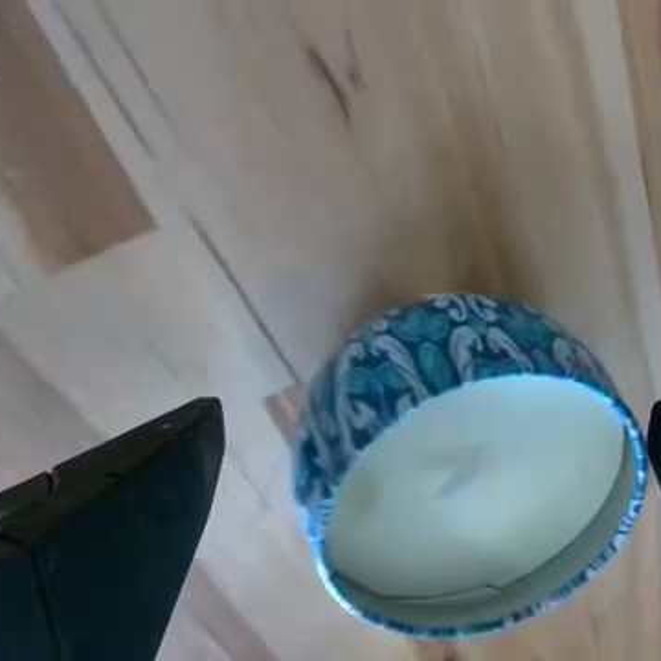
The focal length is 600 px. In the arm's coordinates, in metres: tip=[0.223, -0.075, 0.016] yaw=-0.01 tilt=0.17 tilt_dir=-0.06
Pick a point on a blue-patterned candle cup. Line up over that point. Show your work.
Blue-patterned candle cup: pixel (470, 467)
Spot straight below the gripper: (442, 439)
Error right in the picture ≈ 0.002 m
Error up in the picture ≈ 0.000 m
Picture right, in the arm's axes = (cos(yaw), sin(yaw)) = (cos(-0.01), sin(-0.01)) = (1.000, -0.010)
Picture up, in the arm's axes = (-sin(yaw), cos(yaw)) = (0.010, 1.000)
Move = error right × picture right + error up × picture up = 0.002 × (1.000, -0.010) + 0.000 × (0.010, 1.000) = (0.002, 0.000) m
Target = tip + move = (0.223, -0.075) + (0.002, 0.000) = (0.225, -0.075) m
Length of the move = √(0.002² + 0.000²) = 0.002 m
Lined up already (within 0.02 m)? 0.002 < 0.02, so yes
